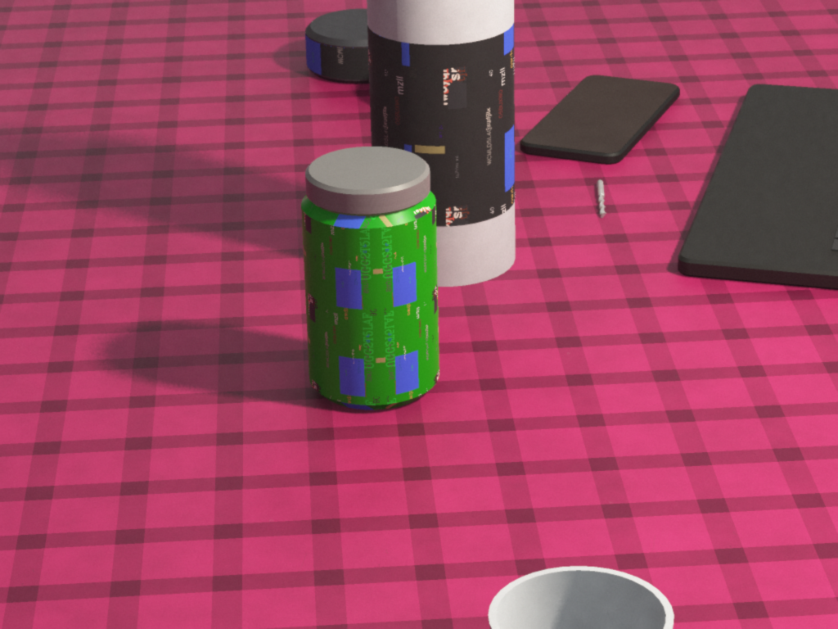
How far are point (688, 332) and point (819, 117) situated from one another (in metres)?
0.342

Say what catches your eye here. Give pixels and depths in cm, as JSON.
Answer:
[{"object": "phone", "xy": [600, 119], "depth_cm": 165.0}]

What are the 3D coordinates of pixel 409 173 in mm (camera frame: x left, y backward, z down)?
(5, -1235, -75)

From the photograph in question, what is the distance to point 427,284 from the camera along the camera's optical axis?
4.109 ft

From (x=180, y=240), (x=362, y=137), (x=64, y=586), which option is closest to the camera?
(x=64, y=586)

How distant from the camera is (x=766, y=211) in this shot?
1.482 metres

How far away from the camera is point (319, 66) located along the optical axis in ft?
5.768

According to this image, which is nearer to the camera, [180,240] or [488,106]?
[488,106]

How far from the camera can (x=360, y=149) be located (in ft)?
4.162

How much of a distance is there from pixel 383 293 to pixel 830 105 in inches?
21.31

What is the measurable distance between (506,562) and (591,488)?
0.084 meters

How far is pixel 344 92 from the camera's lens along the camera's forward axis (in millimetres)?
1739

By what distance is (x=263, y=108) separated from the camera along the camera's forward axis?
1710mm

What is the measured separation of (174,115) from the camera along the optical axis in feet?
5.579

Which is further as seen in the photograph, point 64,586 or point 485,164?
point 485,164

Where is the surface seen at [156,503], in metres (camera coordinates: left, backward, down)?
(0.134, -1.184, 0.096)

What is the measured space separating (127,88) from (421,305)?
0.575 meters

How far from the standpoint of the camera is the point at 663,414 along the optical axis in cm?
126.0
